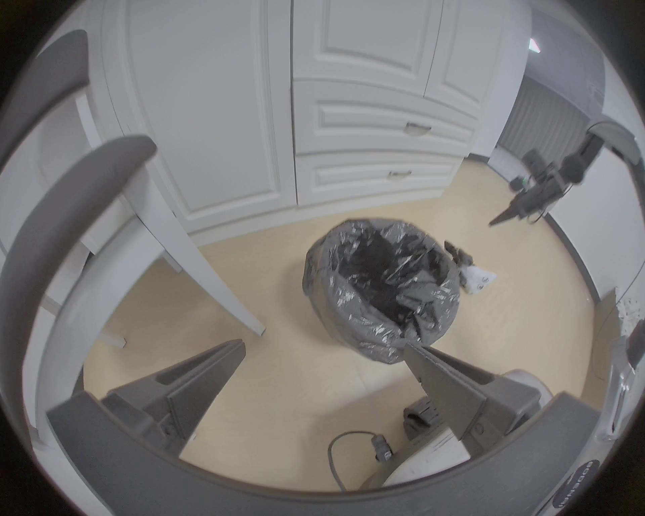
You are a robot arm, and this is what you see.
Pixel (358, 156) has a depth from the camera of 0.486 metres.
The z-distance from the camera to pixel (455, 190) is 0.906 metres.
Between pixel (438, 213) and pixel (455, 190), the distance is 0.404 metres.
